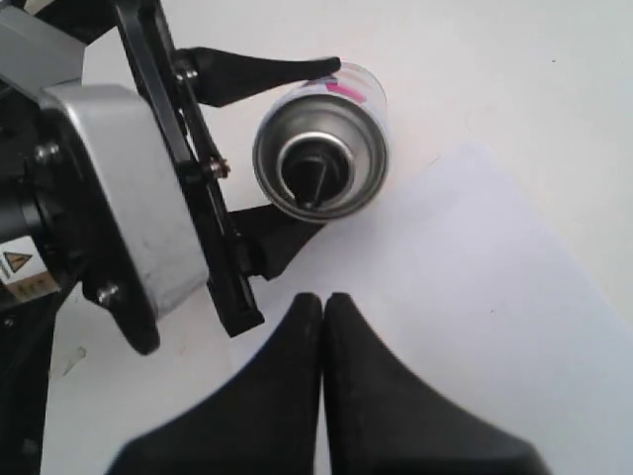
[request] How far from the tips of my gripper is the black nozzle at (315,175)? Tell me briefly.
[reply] The Euclidean distance from the gripper fingertips to the black nozzle at (315,175) is 0.099 m.
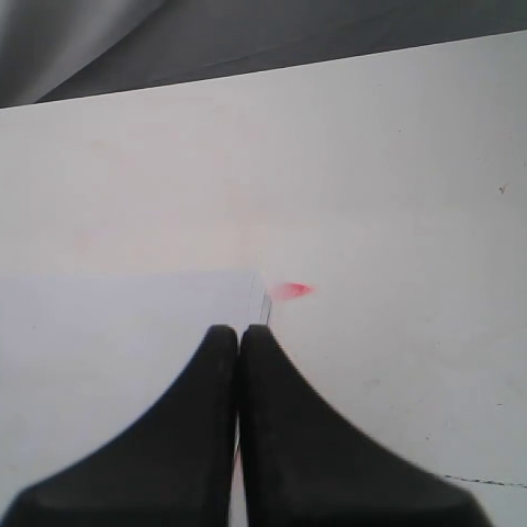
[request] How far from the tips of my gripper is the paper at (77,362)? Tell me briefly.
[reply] The Euclidean distance from the gripper fingertips to the paper at (77,362) is 0.344 m.
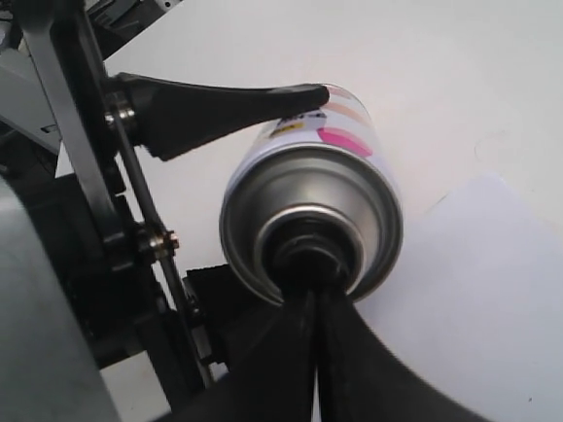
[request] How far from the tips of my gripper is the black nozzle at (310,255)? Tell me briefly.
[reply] The Euclidean distance from the gripper fingertips to the black nozzle at (310,255) is 0.025 m.
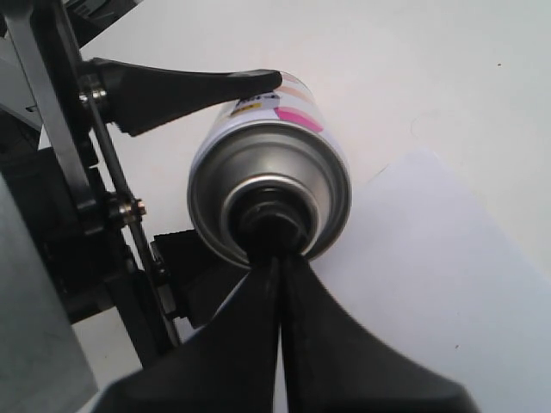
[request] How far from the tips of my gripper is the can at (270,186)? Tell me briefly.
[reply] The Euclidean distance from the gripper fingertips to the can at (270,186) is 0.038 m.
